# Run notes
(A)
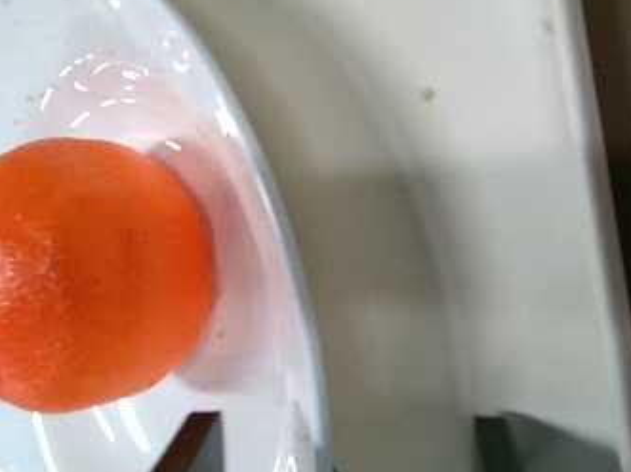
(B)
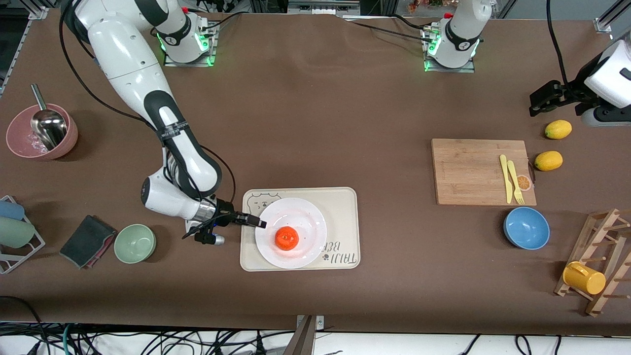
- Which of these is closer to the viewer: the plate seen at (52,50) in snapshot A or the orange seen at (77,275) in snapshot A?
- the orange
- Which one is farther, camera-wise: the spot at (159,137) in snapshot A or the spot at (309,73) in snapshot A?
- the spot at (159,137) in snapshot A
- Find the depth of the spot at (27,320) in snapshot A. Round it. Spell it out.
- eighteen centimetres
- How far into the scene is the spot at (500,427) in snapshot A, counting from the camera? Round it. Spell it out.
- fifteen centimetres
